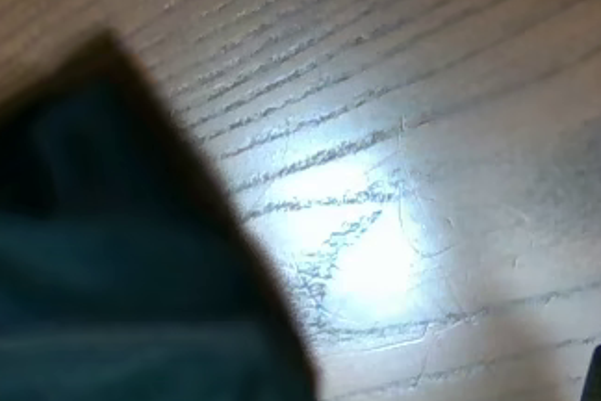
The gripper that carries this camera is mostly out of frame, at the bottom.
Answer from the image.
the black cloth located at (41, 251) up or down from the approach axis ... Down
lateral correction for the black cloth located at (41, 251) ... Left
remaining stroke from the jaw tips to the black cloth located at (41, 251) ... 9 cm
